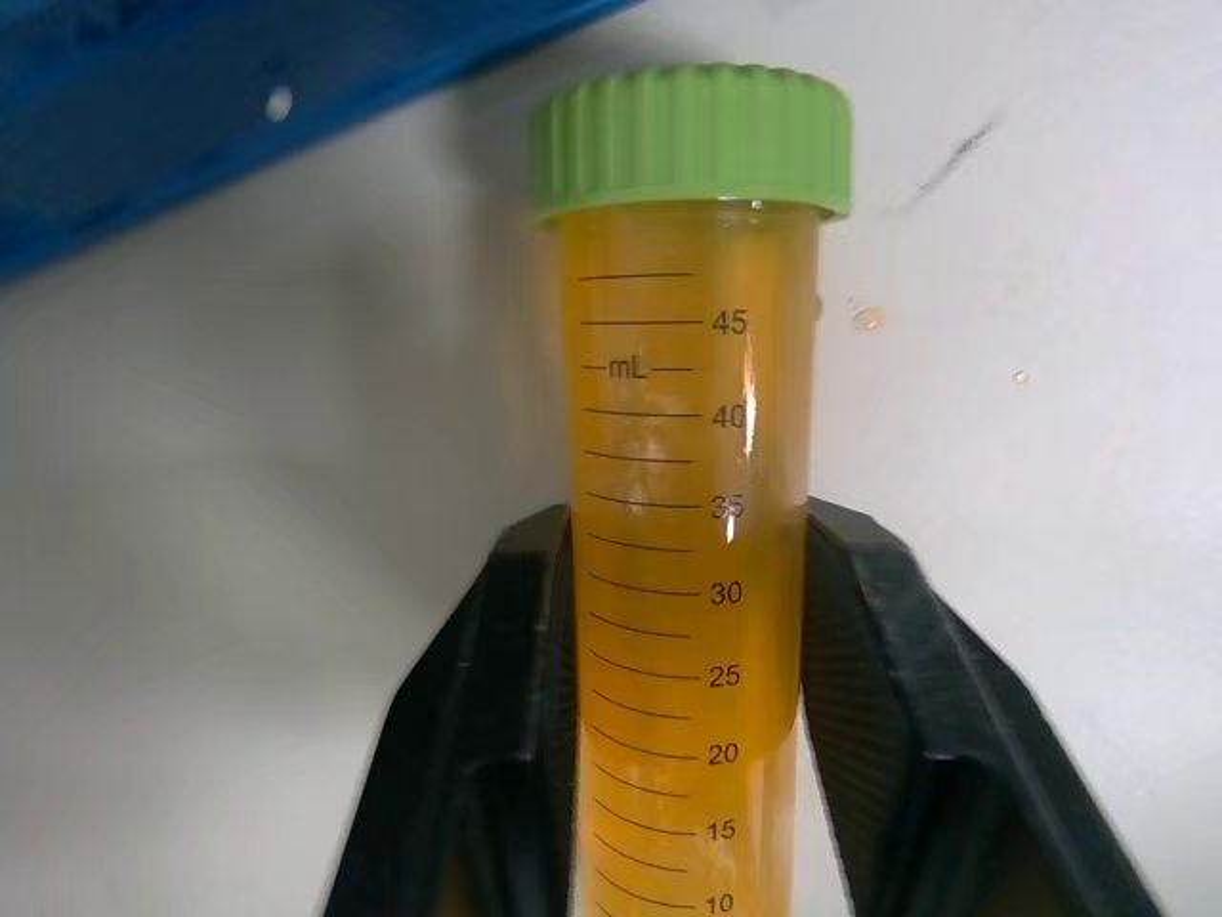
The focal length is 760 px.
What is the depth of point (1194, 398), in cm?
10.9
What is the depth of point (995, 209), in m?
0.10
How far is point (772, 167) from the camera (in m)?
0.07
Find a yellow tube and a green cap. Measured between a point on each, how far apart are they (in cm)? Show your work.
Yellow tube: at (690, 297), depth ≈ 7.6 cm
Green cap: at (694, 132), depth ≈ 7.1 cm
Offset in the image plane ≈ 1.4 cm
Depth offset = 7.6 - 7.1 = 0.5 cm
Total distance = √(offset in the image plane² + depth offset²) = √(1.4² + 0.5²) = 1.5 cm
